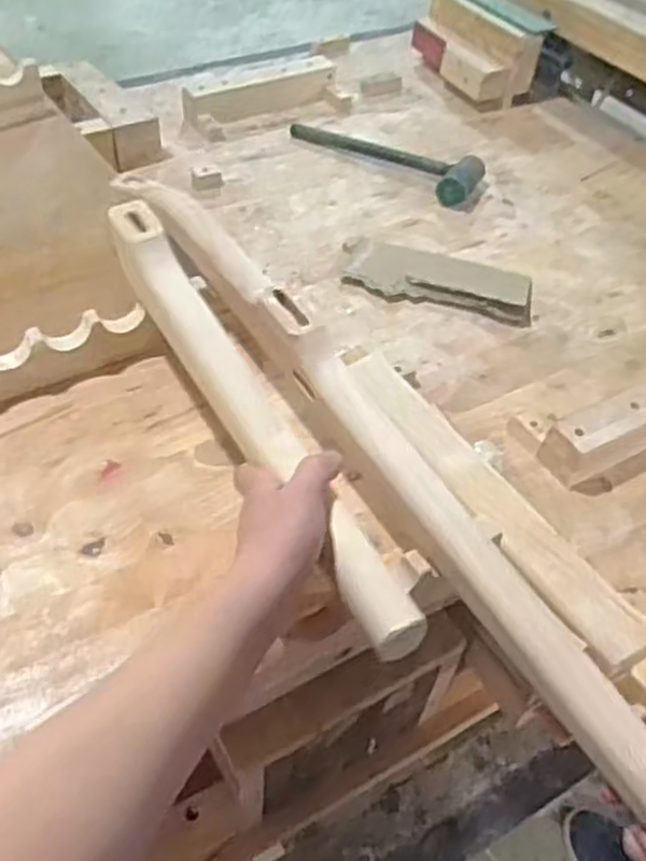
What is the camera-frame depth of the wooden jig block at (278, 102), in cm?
136.2
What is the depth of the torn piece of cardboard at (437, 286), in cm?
107.4
